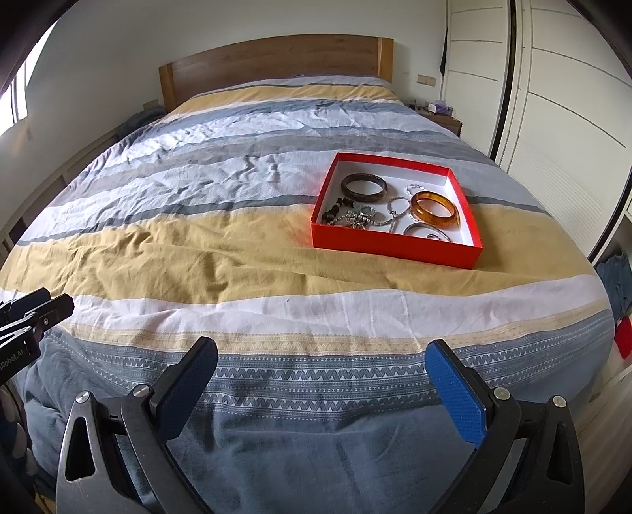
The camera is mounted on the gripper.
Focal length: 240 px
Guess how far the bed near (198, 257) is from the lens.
around 26.6 centimetres
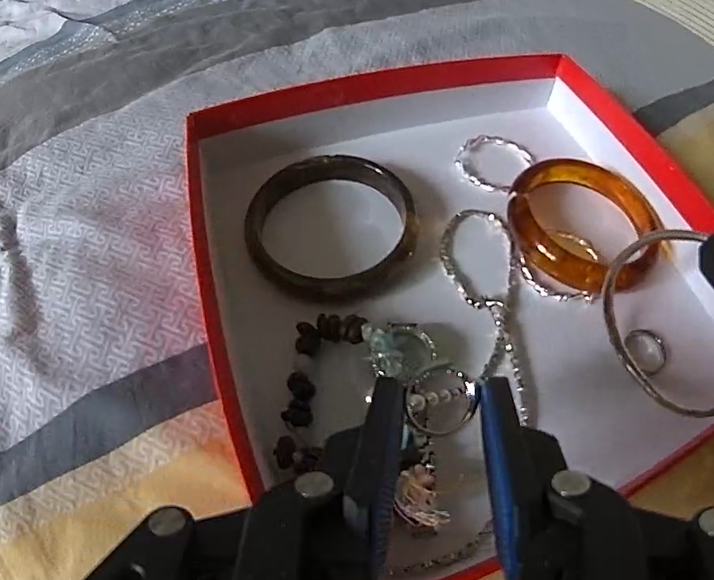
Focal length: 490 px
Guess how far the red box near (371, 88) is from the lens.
around 22.2 centimetres
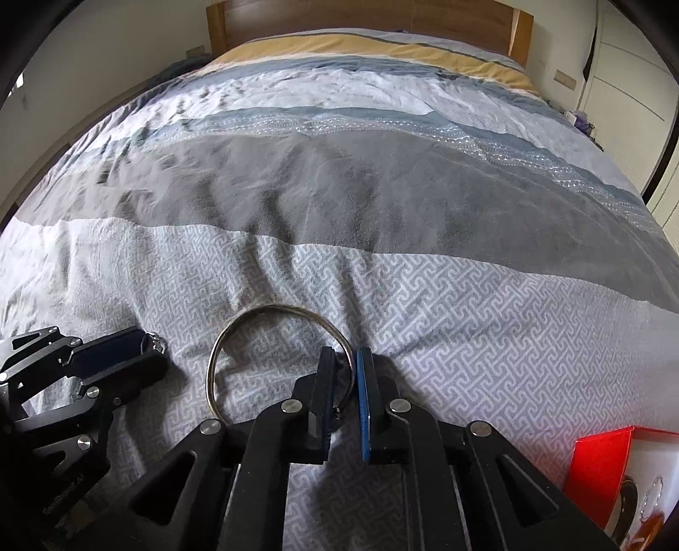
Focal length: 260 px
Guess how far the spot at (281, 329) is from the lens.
around 11.2 centimetres
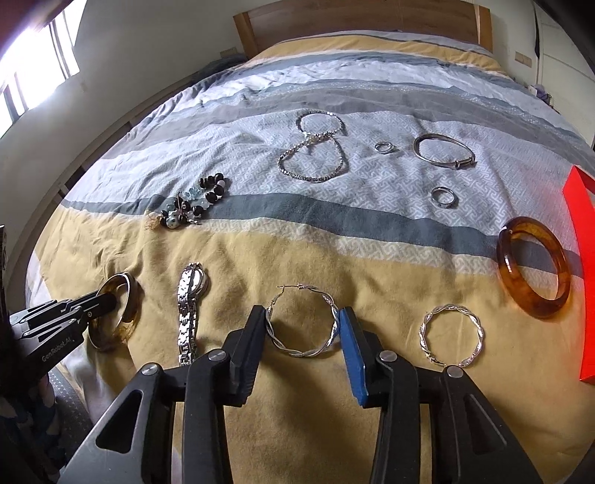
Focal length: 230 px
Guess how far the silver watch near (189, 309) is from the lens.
around 13.1 centimetres
